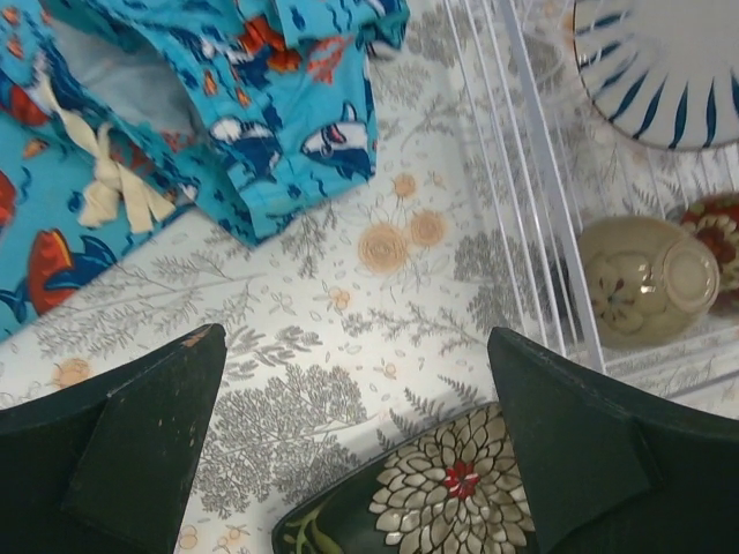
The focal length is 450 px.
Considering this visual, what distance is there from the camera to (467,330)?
36.3 cm

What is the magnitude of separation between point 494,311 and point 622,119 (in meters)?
0.180

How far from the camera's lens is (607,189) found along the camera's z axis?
410 mm

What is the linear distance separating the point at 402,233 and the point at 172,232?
0.172 m

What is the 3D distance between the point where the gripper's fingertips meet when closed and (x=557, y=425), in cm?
6.9

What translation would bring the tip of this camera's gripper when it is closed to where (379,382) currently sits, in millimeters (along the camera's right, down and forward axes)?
(16, 59, 194)

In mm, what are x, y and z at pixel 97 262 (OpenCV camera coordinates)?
(-177, -13, 302)

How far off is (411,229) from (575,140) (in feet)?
0.599

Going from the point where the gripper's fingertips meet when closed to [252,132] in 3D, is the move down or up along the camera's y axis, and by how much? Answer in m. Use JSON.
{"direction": "up", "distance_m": 0.115}

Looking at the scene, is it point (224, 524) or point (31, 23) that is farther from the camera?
point (224, 524)

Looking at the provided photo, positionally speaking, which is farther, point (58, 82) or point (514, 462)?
point (514, 462)

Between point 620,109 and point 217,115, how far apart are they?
0.992ft

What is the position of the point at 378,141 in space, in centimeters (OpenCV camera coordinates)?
(1.4, -11.3, 36.5)

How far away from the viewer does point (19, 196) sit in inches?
11.73

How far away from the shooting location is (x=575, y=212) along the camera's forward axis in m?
0.399

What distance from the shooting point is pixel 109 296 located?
1.012 ft

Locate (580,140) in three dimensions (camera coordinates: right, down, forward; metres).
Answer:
(0.200, -0.128, 0.409)

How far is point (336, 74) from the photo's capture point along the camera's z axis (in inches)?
12.72

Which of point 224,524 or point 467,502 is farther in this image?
point 467,502

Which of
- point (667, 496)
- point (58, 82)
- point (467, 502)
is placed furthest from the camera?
point (467, 502)

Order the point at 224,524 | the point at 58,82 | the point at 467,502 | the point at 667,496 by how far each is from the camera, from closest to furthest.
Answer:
1. the point at 667,496
2. the point at 58,82
3. the point at 224,524
4. the point at 467,502

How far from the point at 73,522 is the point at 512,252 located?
0.360 meters

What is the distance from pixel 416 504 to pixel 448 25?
1.289ft

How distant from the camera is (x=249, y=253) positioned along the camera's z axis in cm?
33.3

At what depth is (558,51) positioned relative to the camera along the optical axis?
0.415m

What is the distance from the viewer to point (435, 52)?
0.386 meters

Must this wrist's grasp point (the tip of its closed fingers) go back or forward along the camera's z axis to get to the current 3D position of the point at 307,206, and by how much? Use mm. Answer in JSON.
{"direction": "forward", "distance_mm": 166}
